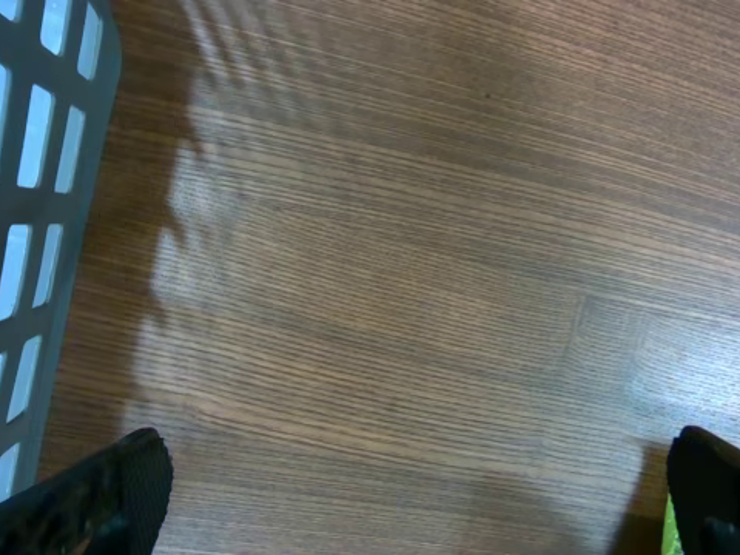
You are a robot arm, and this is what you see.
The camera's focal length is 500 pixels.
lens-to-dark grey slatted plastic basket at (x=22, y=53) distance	13.1 cm
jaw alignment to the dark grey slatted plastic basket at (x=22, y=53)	left 10.5 cm, then up 6.8 cm
